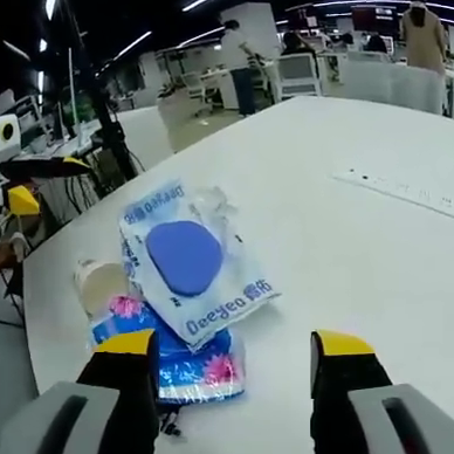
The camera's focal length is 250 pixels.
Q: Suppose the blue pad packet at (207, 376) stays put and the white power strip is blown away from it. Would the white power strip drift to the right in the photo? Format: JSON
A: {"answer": "yes"}
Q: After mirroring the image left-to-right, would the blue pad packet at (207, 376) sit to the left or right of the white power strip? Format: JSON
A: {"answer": "right"}
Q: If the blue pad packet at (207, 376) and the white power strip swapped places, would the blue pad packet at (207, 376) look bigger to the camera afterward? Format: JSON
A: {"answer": "no"}
